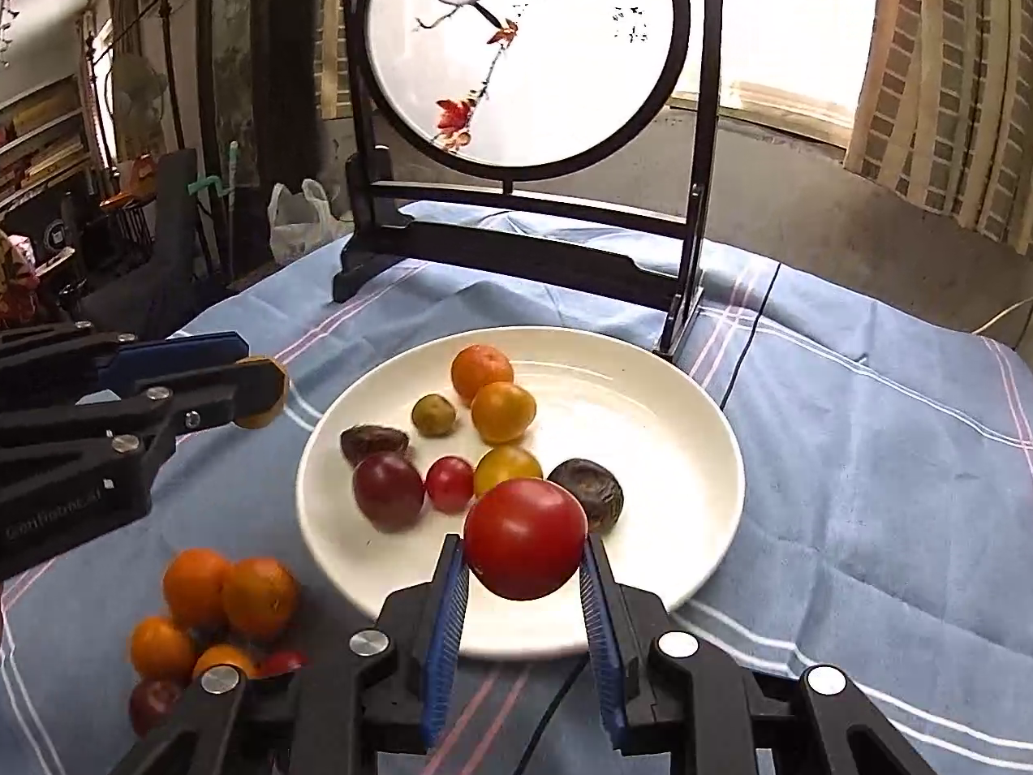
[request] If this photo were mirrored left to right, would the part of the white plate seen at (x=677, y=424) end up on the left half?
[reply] yes
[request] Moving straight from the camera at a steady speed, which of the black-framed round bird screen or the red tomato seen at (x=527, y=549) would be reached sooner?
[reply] the red tomato
